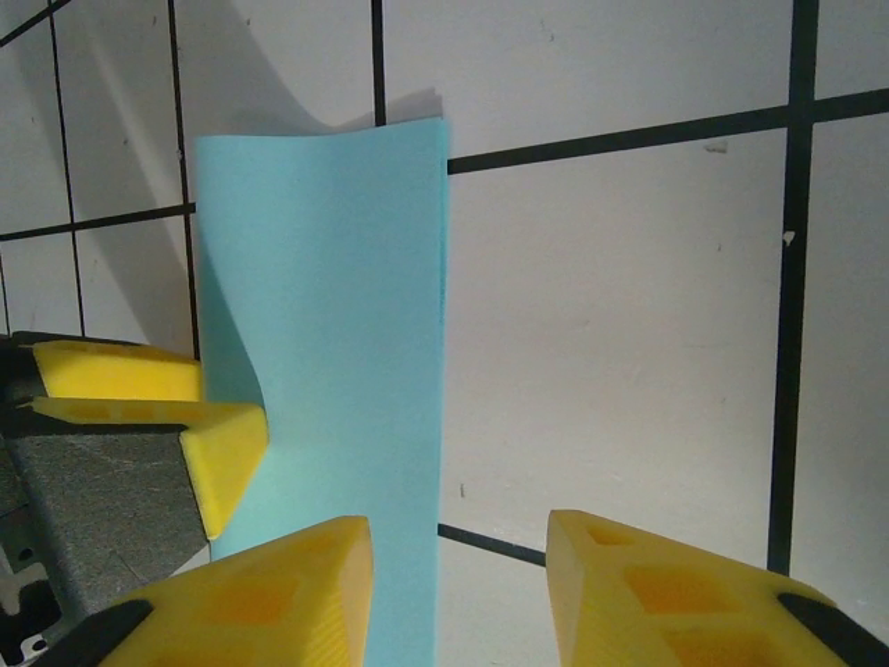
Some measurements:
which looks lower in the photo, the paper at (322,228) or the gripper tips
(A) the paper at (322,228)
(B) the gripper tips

(B) the gripper tips

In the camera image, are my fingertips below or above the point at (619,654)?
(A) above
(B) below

(A) above

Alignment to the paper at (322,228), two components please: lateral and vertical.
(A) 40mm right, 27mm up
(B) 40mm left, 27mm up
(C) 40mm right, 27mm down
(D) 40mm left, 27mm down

(B) 40mm left, 27mm up

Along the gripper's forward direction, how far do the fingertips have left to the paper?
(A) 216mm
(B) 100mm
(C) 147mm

(B) 100mm

